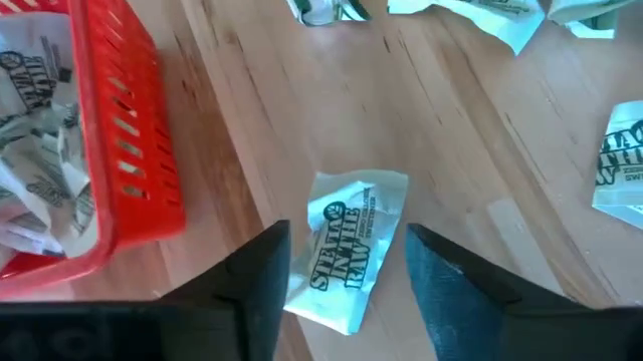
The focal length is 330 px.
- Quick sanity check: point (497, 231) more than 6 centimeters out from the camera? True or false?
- true
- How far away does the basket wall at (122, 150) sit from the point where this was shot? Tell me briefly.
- 9.0 centimeters from the camera.
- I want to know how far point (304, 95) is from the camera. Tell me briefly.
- Approximately 13.2 centimeters.
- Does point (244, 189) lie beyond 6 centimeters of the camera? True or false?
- true
